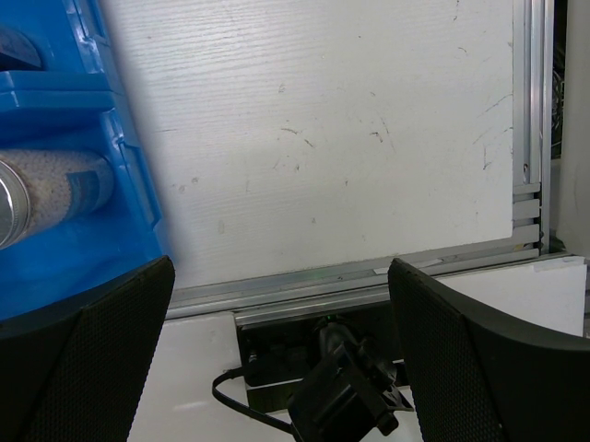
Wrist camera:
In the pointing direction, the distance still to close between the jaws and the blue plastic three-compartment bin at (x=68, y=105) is 134 millimetres.
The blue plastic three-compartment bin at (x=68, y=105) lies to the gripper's left.
